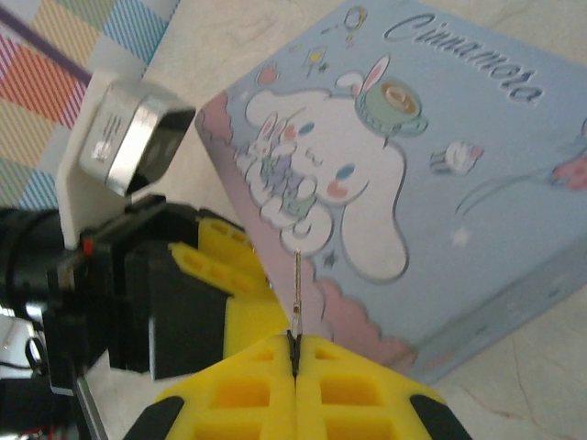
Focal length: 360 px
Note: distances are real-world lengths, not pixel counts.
Work out how far the spot at x=203, y=412 is from the spot at x=288, y=362. No need to be exact.
around 2 centimetres
Work out whether the spot at x=226, y=113 or the spot at x=203, y=412 is the more distant one.
the spot at x=226, y=113
From where this photo was taken, how far away is the spot at x=347, y=306? No need to be exact.
around 12 centimetres
